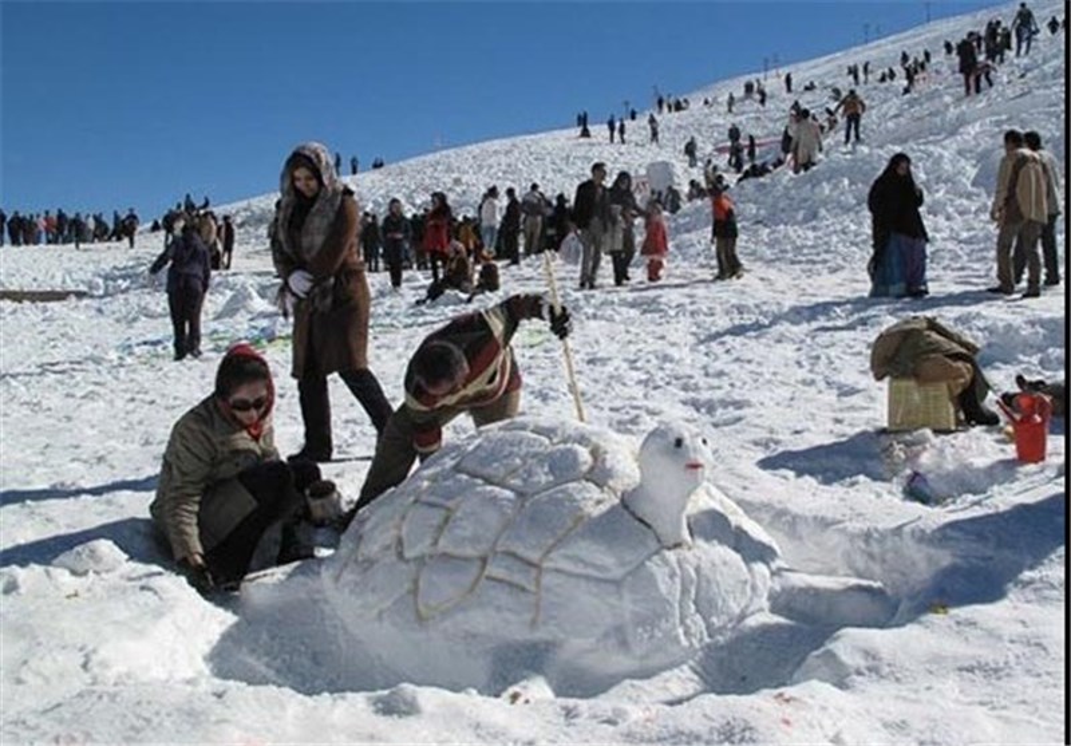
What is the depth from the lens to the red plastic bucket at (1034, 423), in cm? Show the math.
Opposite edges: (1034, 392), (1027, 463)
True span parallel to the image plane ≈ 33.2 cm
Span in pixels = √((1034 − 1027)² + (463 − 392)²) = 71 px
Focal length ≈ 1210 px
Depth = focal length × true span ÷ span in pixels = 1210 × 33.2 ÷ 71 = 565.8 cm
